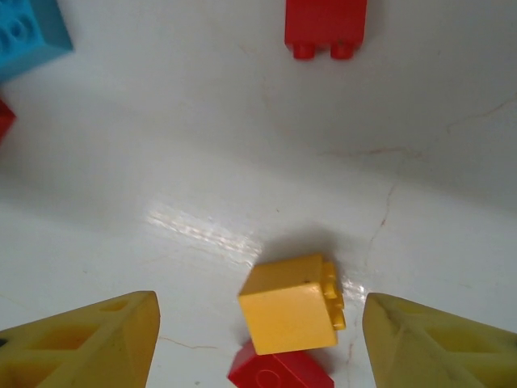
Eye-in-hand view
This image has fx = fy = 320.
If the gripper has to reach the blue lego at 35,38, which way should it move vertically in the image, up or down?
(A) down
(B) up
(B) up
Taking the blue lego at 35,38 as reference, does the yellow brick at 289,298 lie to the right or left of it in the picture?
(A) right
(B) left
(A) right
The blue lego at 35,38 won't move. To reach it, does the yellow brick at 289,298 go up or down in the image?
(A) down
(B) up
(B) up
